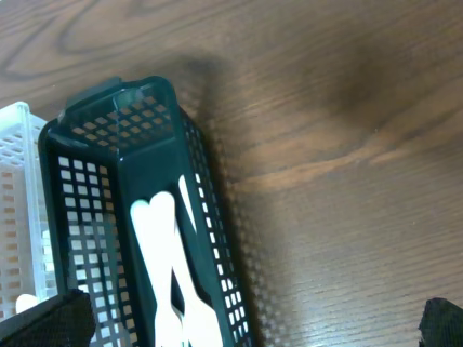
how much further does the gripper need to advance to be level with the white utensil located at [153, 223]
(Unit: mm)
Answer:
211 mm from the fingertips.
Find: distance between gripper tips and the black basket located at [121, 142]. (Unit: mm)
Answer:
278 mm, roughly.
In which lateral direction, left or right, does the white utensil located at [153, 223] sit relative to the gripper?
Answer:
Left, I think.
